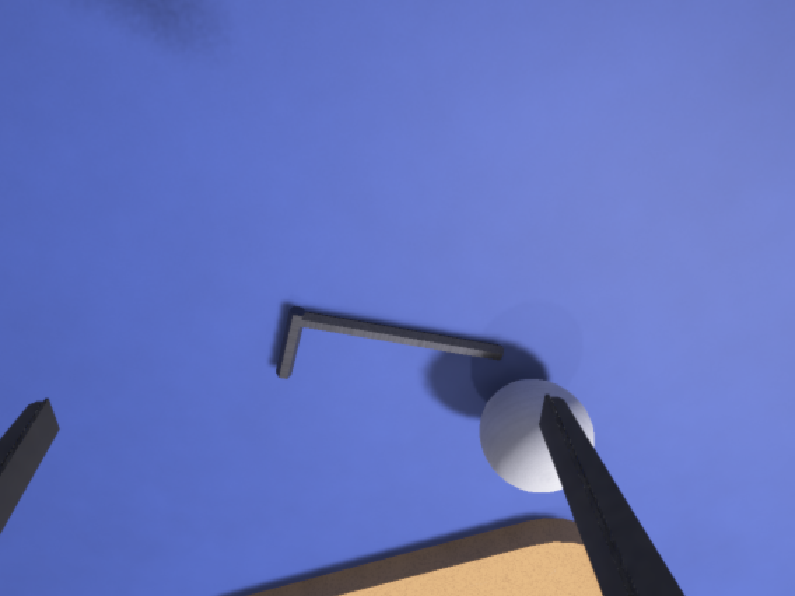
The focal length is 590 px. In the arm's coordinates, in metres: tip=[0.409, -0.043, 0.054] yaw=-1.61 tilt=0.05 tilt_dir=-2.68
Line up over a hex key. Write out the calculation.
Hex key: pixel (371, 332)
Going straight down, the gripper lands at: (312, 184)
Error right in the picture ≈ 0.018 m
Error up in the picture ≈ -0.054 m
Picture right, in the arm's axes = (cos(yaw), sin(yaw)) = (cos(-1.61), sin(-1.61)) = (-0.039, -0.999)
Picture up, in the arm's axes = (-sin(yaw), cos(yaw)) = (0.999, -0.039)
Move = error right * picture right + error up * picture up = 0.018 * (-0.039, -0.999) + (-0.054) * (0.999, -0.039) = (-0.055, -0.016) m
Goal = tip + move = (0.409, -0.043) + (-0.055, -0.016) = (0.354, -0.059) m
Distance to move = sqrt((-0.055)^2 + (-0.016)^2) = 0.057 m
Lined up before moving (within 0.02 m)? 0.057 >= 0.02, so no
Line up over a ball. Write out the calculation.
Ball: pixel (521, 434)
Going straight down, the gripper lands at: (312, 184)
Error right in the picture ≈ 0.067 m
Error up in the picture ≈ -0.078 m
Picture right, in the arm's axes = (cos(yaw), sin(yaw)) = (cos(-1.61), sin(-1.61)) = (-0.039, -0.999)
Picture up, in the arm's axes = (-sin(yaw), cos(yaw)) = (0.999, -0.039)
Move = error right * picture right + error up * picture up = 0.067 * (-0.039, -0.999) + (-0.078) * (0.999, -0.039) = (-0.081, -0.064) m
Goal = tip + move = (0.409, -0.043) + (-0.081, -0.064) = (0.328, -0.107) m
Distance to move = sqrt((-0.081)^2 + (-0.064)^2) = 0.103 m
Lined up before moving (within 0.02 m)? 0.103 >= 0.02, so no
